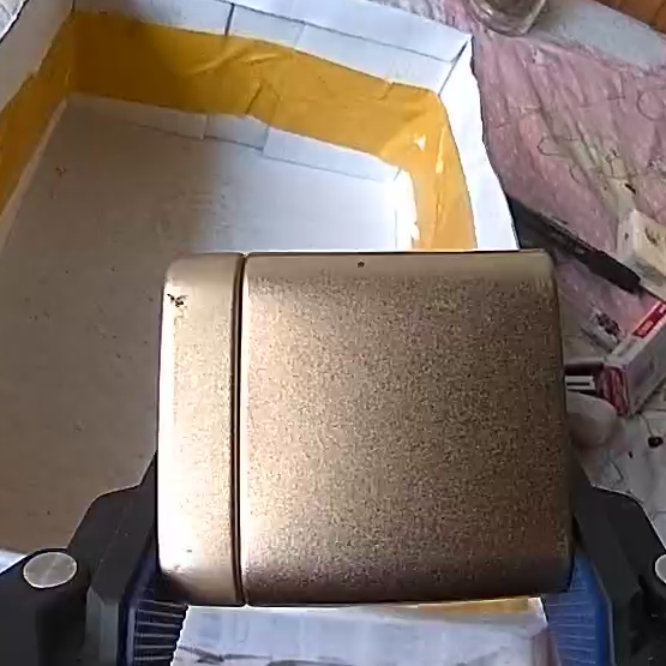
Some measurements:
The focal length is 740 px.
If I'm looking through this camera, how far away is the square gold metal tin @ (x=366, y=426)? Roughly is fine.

3 in.

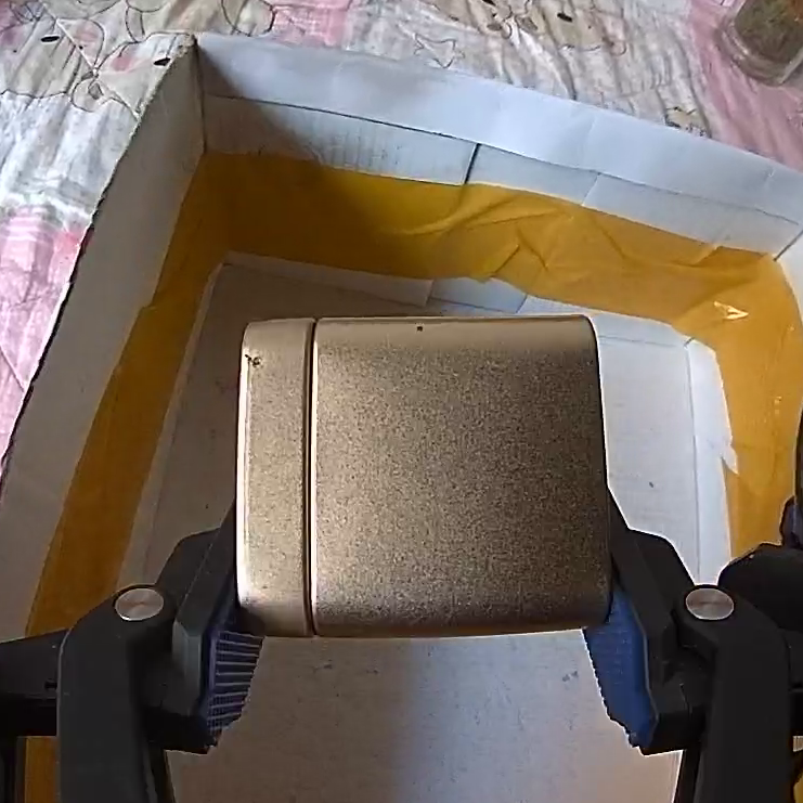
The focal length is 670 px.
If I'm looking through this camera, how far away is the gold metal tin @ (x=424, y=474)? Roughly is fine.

3 in.

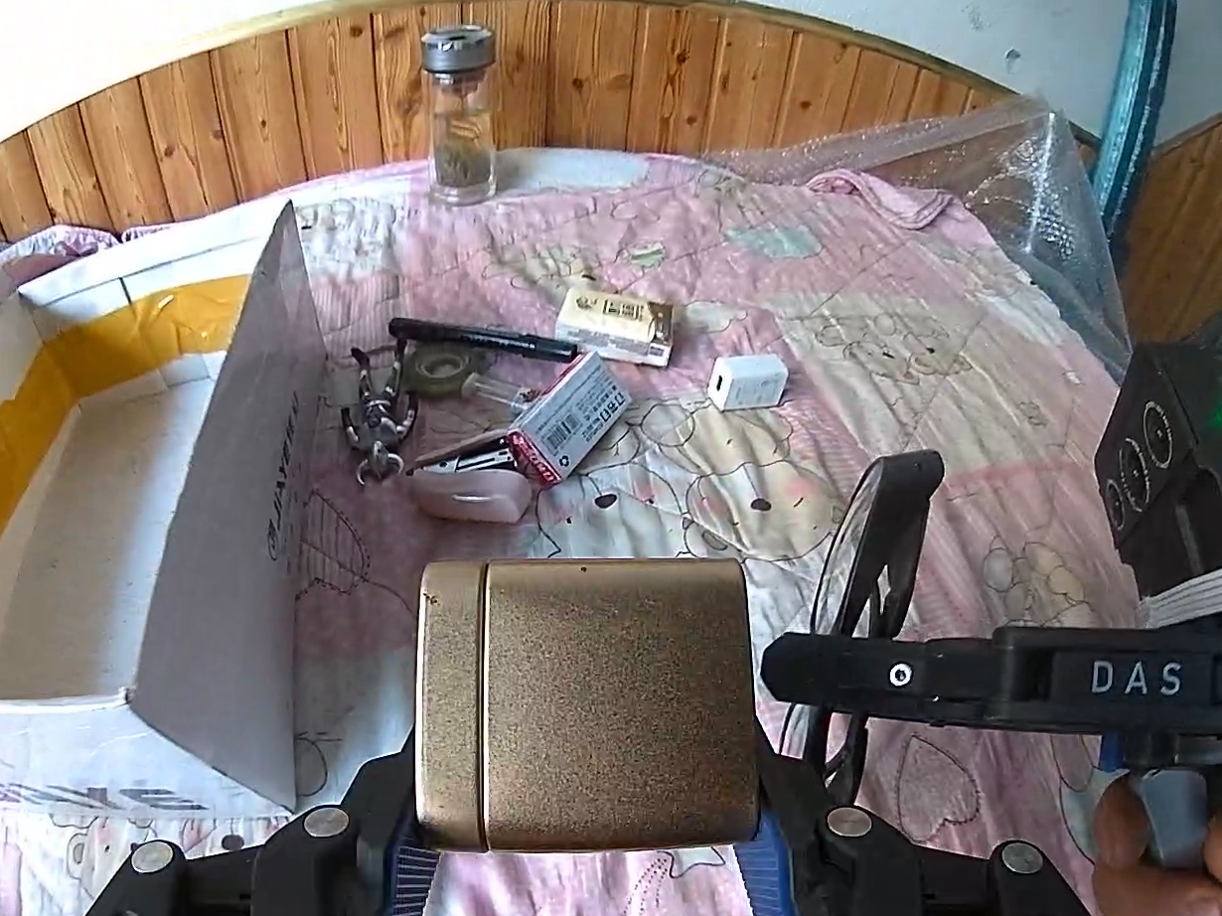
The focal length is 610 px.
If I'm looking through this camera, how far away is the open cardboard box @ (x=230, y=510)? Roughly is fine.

8 in.

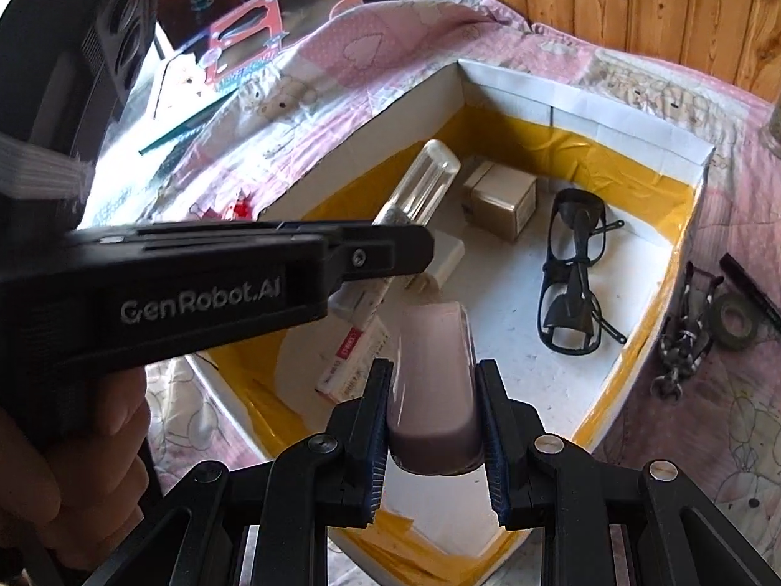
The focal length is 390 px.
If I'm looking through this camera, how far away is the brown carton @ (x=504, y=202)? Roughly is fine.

12 in.

